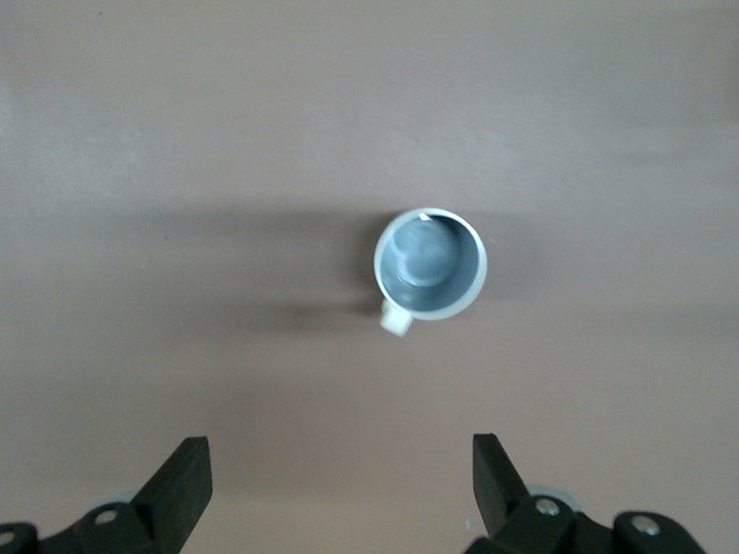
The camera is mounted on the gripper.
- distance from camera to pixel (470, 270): 0.382m.
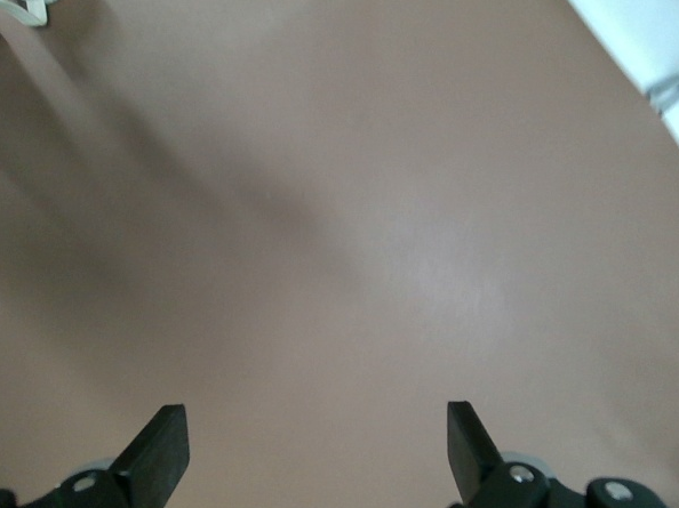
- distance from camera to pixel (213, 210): 0.496m.
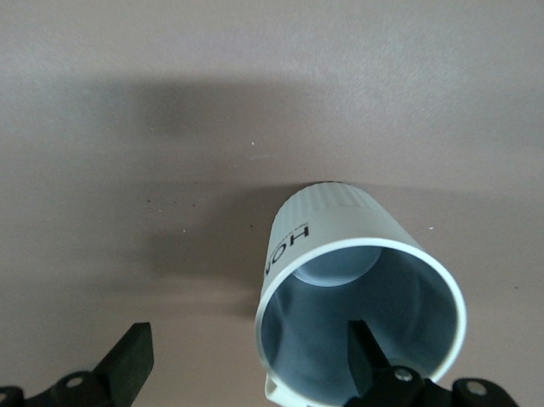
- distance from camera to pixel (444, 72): 0.178m.
